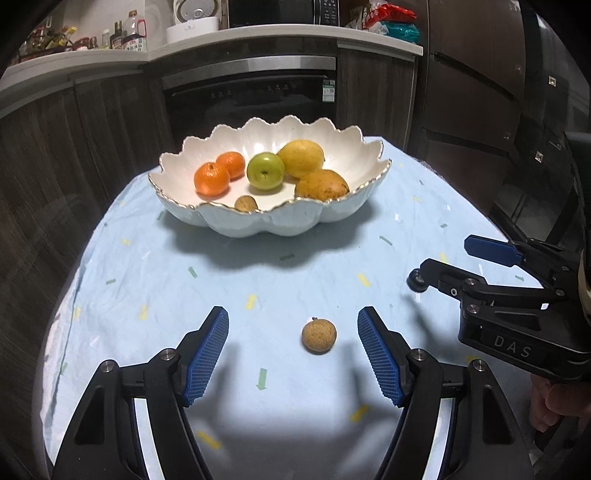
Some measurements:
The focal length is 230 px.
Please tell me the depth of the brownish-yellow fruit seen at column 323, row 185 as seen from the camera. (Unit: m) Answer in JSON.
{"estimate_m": 0.215}
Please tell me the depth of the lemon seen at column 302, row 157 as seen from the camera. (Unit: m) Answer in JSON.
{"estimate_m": 0.266}
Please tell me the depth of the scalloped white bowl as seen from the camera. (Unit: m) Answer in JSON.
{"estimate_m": 0.164}
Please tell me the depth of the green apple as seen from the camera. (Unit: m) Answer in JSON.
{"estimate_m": 0.255}
